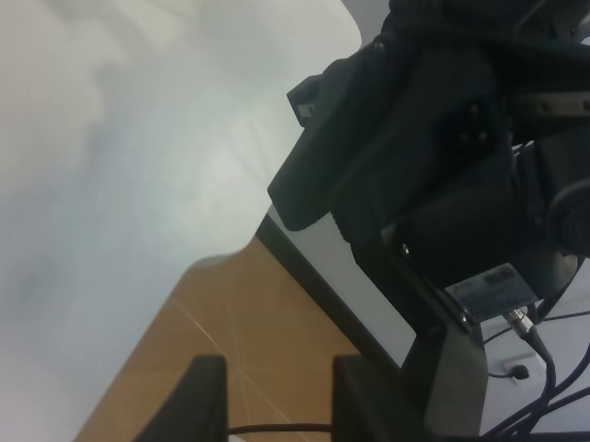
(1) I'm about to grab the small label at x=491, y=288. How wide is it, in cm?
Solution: 4.8 centimetres
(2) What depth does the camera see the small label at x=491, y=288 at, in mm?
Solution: 443 millimetres
